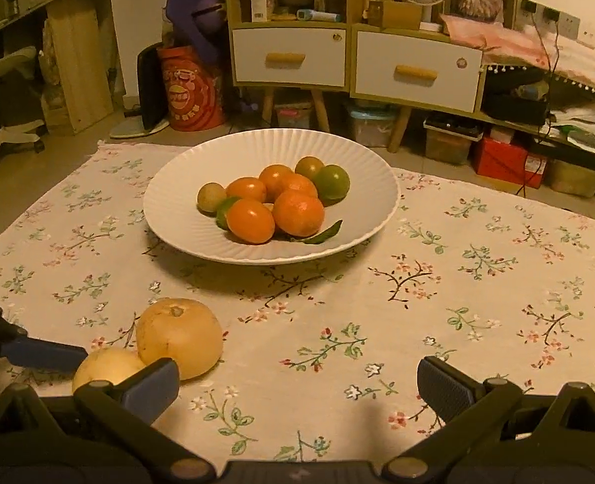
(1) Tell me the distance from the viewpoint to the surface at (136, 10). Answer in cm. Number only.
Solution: 134.9
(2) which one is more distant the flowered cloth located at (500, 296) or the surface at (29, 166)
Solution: surface at (29, 166)
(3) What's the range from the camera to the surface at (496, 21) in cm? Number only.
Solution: 95.3
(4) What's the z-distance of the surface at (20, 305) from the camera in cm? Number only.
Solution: 24.7
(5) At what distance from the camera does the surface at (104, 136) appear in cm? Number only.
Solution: 144.9
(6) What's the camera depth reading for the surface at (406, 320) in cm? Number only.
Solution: 23.4
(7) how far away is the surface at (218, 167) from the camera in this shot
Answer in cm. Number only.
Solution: 35.8
